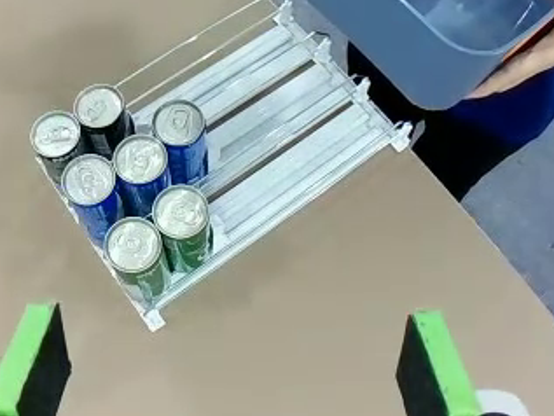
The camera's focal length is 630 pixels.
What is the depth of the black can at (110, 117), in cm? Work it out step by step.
Actual span ≈ 5.0 cm
Opposite edges: (82, 130), (127, 111)
Span in the image = √((127 − 82)² + (130 − 111)²) = 49 px
Depth = focal length × actual span / span in the image = 630 × 5.0 / 49 = 64.3 cm
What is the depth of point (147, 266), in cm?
54.8
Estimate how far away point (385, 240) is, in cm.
70.0
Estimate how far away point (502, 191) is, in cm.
172.2
